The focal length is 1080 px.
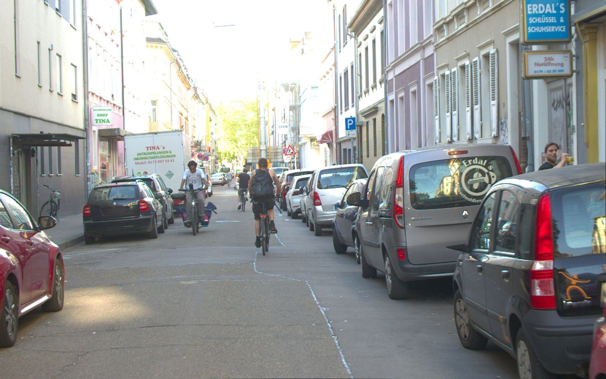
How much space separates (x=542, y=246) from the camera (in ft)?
21.9

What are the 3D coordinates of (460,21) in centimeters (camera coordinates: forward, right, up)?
(2791, 412, 421)

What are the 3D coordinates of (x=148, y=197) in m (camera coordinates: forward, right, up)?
(25.71, -3.62, -0.29)

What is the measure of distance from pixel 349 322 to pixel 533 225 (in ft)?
14.2

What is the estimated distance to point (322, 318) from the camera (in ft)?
37.0

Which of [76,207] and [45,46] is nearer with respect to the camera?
[45,46]

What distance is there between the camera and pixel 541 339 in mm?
6768

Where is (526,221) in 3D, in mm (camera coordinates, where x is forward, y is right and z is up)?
(7089, 1481, -236)

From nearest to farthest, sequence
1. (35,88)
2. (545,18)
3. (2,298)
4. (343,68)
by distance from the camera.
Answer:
(2,298) → (545,18) → (35,88) → (343,68)

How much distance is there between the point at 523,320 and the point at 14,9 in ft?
82.1

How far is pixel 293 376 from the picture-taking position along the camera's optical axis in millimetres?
8177

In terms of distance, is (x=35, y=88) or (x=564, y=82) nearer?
(x=564, y=82)

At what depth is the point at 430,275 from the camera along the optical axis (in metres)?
12.3

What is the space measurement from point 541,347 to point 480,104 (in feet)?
62.1

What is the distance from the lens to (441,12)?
105 feet

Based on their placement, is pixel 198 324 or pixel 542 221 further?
pixel 198 324

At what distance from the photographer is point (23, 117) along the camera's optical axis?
30.5 m

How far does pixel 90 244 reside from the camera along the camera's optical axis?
25.9 m

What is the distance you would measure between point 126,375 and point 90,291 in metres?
6.29

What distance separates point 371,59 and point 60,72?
56.2 feet

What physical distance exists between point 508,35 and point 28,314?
14.8 m

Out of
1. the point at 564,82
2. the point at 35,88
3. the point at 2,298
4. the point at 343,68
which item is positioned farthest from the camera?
the point at 343,68

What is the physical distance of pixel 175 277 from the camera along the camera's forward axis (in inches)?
619
